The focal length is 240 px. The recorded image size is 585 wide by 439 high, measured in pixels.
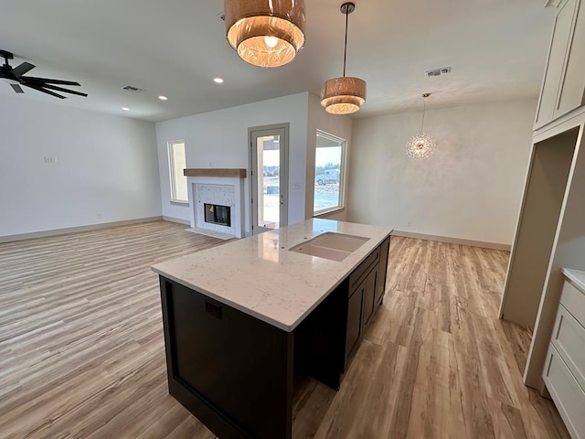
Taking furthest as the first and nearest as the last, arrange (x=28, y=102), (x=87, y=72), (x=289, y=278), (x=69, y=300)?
(x=28, y=102) → (x=87, y=72) → (x=69, y=300) → (x=289, y=278)

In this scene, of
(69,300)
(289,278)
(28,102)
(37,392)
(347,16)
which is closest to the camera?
(289,278)

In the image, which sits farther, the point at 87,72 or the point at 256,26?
the point at 87,72

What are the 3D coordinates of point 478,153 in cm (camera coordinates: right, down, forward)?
(356, -127, 452)

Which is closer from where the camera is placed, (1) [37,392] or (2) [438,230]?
(1) [37,392]

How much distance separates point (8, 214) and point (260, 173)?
16.2 feet

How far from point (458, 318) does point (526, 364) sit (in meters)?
0.70

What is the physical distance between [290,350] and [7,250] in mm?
5989

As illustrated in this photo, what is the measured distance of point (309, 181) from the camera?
13.7 ft

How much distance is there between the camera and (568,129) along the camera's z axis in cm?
154

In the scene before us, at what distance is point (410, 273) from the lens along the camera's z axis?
11.4 ft

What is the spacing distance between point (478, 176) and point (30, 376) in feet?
21.2

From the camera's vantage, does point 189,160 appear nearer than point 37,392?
No

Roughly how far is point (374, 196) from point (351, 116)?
1933 mm

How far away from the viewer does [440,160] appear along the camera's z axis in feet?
16.0

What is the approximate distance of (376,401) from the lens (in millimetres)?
1519

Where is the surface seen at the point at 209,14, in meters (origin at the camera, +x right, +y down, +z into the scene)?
(-0.73, -1.81, 2.09)

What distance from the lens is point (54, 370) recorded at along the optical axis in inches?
67.4

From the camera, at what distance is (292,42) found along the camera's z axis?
3.81 ft

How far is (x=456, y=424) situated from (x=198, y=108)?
597 cm

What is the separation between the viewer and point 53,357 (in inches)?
72.2

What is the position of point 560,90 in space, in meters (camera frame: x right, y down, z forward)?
(1.86, -0.90, 1.64)

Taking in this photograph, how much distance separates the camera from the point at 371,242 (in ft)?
6.49
